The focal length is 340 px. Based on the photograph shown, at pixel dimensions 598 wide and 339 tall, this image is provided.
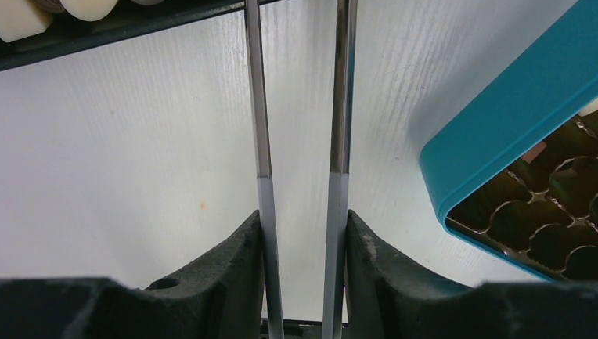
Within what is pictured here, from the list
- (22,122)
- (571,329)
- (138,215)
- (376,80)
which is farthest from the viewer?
(138,215)

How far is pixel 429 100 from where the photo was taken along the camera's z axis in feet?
0.71

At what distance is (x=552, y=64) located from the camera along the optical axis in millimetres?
170

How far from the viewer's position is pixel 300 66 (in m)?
0.21

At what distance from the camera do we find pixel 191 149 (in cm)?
25.4

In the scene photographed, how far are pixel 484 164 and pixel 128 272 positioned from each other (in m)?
0.37

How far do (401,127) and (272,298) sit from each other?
15.3cm

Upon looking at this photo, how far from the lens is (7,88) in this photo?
0.749 ft

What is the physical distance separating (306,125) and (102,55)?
134mm

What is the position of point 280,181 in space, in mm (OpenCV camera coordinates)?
(-15, 9, 270)

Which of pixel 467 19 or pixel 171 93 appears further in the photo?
pixel 171 93

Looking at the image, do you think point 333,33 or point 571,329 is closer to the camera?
point 571,329

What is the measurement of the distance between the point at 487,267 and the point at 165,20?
34.7 centimetres

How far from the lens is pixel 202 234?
0.32m

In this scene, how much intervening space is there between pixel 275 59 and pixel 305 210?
0.14m

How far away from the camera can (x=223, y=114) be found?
233 millimetres

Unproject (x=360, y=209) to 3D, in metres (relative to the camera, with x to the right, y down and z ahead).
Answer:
(0.052, 0.034, 0.287)

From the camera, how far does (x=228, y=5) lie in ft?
0.54

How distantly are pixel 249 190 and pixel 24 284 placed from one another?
0.24 m

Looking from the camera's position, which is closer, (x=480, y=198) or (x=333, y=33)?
(x=333, y=33)

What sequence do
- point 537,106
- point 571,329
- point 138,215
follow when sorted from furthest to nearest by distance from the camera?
1. point 138,215
2. point 537,106
3. point 571,329

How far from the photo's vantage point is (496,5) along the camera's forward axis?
178mm

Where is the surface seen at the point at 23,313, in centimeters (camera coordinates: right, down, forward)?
(-2.7, 1.4, 3.3)
